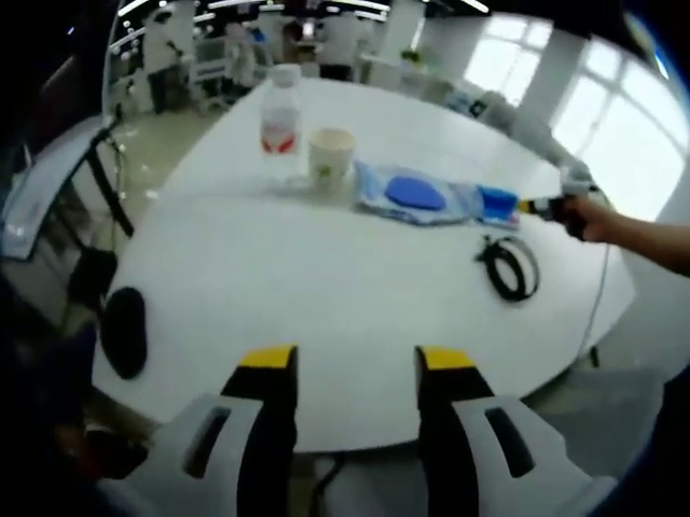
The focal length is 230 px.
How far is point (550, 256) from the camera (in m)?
0.377
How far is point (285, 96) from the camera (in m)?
0.209
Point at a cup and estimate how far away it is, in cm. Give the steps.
Pixel: (331, 145)
Edges: (308, 159), (352, 159)
Size in the image = 352 − 308 = 44 px
Actual size ≈ 5.6 cm
Distance from the camera = focal length × actual size / size in the image = 230 × 5.6 / 44 = 29.3 cm
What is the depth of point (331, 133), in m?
0.289
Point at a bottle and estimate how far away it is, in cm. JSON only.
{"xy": [281, 110], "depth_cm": 21.6}
